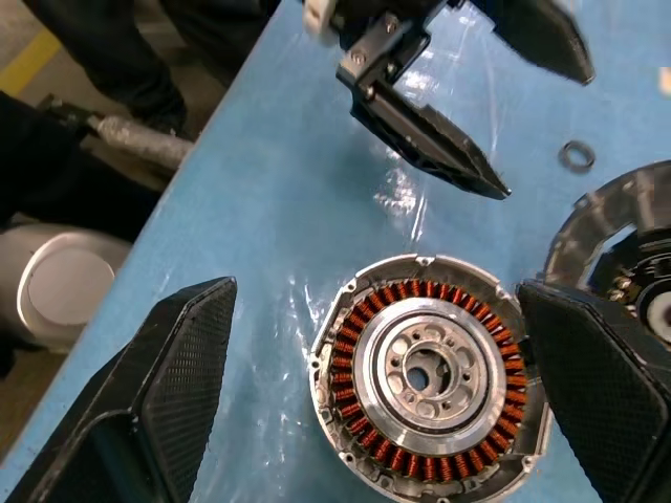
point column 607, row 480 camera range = 6.7 cm
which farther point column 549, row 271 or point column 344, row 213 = point column 344, row 213
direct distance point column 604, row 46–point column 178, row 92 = 84.3 cm
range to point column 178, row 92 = 90.6 cm
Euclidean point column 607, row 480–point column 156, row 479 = 7.2 cm
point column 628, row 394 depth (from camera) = 6.4 cm
